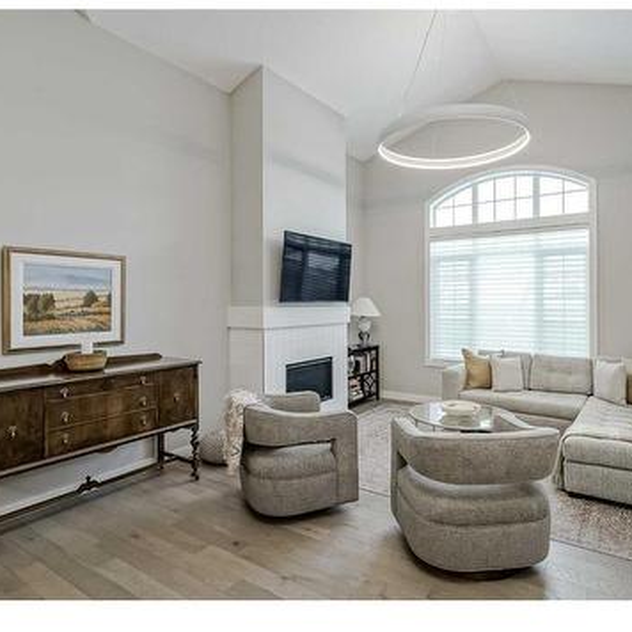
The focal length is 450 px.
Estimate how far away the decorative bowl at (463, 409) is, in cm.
320.9
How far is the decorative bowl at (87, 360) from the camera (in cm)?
302.1
